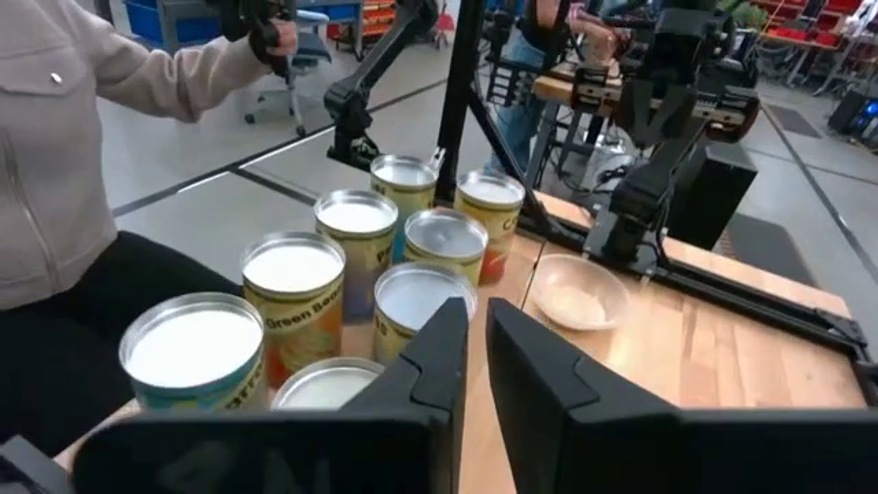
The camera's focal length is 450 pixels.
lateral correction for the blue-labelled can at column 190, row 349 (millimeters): left by 137
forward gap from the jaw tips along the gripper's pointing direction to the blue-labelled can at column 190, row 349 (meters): 0.10
